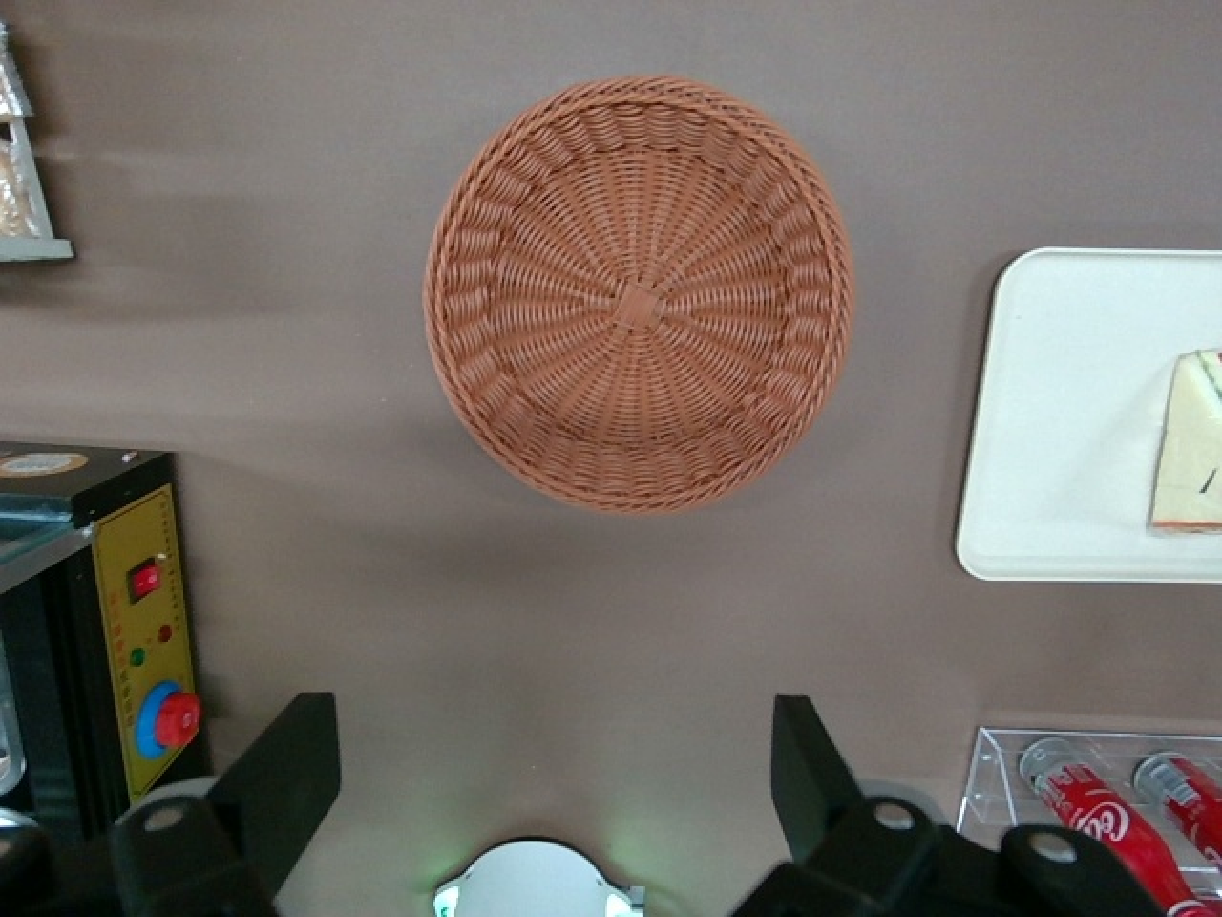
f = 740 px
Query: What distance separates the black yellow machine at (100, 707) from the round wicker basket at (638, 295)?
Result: 48.1cm
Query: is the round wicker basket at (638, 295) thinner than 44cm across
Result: yes
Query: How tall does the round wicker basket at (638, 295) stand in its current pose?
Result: 6.0cm
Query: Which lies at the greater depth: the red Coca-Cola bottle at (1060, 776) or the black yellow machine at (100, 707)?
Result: the red Coca-Cola bottle
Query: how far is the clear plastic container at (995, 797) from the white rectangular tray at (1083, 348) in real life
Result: 41.3cm
